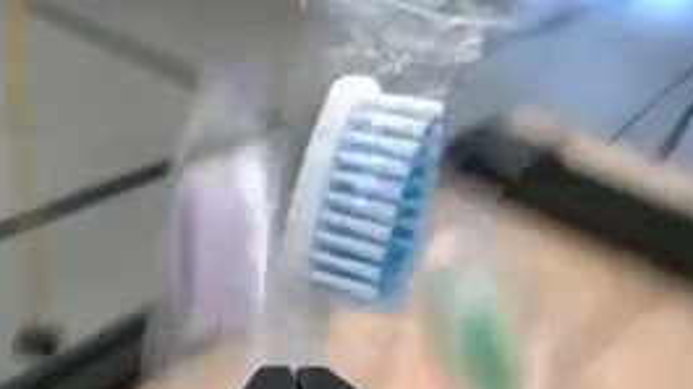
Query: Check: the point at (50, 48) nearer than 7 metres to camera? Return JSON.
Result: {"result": true}
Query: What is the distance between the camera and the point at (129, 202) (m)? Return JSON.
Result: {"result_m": 2.10}
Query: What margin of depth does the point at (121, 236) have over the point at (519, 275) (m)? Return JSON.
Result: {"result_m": 1.49}
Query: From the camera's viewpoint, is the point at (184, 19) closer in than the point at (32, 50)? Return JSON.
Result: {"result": false}
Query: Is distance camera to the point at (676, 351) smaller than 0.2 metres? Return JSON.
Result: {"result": false}
